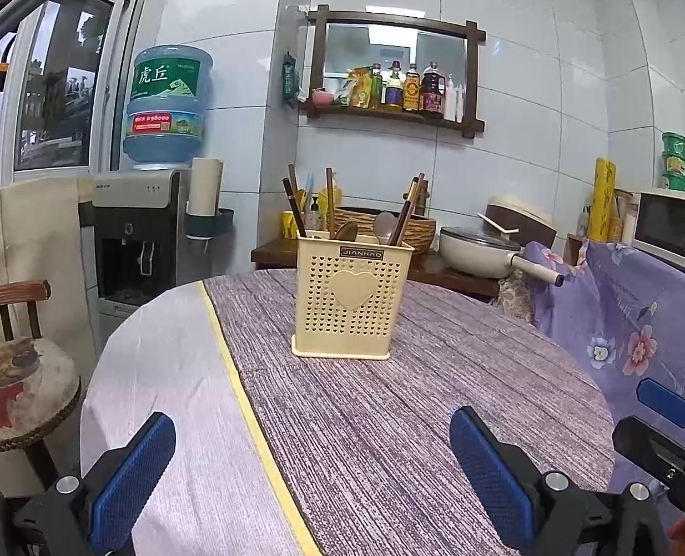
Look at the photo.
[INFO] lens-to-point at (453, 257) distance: 1.03 meters
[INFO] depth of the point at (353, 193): 1.43 meters
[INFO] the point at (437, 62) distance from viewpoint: 1.23 meters
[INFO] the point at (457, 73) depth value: 1.24 meters
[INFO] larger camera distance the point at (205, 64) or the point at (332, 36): The point at (332, 36)
